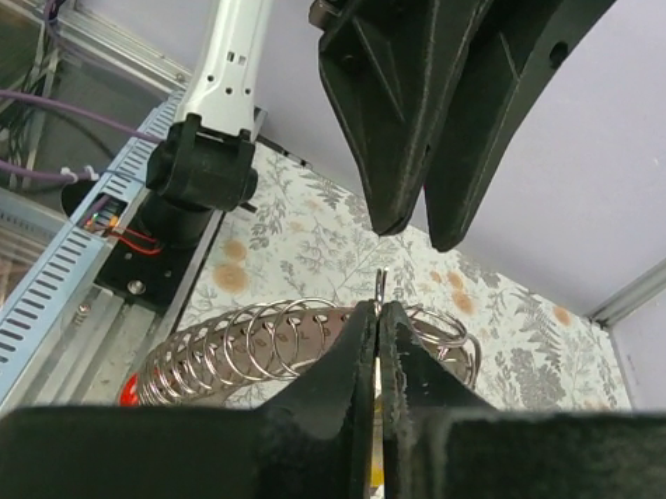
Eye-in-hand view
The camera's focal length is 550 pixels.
> I want to know how far the spot at <90, 272> is from the camera. Answer in millimetres.
525 millimetres.
> I want to know how far the spot at <171, 278> is from the camera. Answer in millimetres.
555 millimetres.
> I want to know how far the spot at <487, 313> is from the camera. Answer in millimetres.
802 millimetres.
